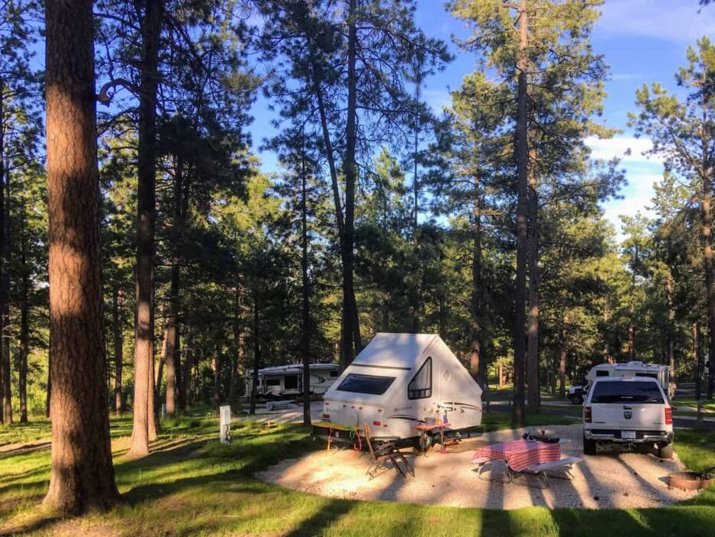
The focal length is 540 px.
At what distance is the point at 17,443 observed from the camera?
14799 millimetres

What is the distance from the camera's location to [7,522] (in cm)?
560

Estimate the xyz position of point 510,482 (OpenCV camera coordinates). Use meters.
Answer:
(2.61, 3.66, 9.15)

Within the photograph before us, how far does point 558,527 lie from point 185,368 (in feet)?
89.0

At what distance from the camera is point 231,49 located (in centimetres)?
1195

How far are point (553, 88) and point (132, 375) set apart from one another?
42.0 metres

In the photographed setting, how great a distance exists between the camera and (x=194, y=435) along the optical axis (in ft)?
49.7

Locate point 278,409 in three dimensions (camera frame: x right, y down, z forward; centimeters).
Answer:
(-411, 729, 2794)

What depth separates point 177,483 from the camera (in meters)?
7.82

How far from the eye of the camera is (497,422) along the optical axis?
17586mm

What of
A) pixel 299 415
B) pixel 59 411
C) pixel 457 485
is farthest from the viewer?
pixel 299 415

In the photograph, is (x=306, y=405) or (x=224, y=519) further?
(x=306, y=405)

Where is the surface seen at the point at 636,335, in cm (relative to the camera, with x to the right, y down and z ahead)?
(2465, 592, 4691)

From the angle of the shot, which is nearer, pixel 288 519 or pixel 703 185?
pixel 288 519

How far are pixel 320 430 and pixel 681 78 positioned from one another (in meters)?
21.5

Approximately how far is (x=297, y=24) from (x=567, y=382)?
69.6 metres

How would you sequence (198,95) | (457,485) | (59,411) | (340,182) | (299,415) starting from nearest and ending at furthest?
1. (59,411)
2. (457,485)
3. (198,95)
4. (340,182)
5. (299,415)

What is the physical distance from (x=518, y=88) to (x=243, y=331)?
17.8m

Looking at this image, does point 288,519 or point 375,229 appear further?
point 375,229

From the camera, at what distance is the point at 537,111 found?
18958 mm

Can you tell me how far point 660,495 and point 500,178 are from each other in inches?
492

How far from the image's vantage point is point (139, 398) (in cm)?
1142

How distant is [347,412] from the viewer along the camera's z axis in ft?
39.0
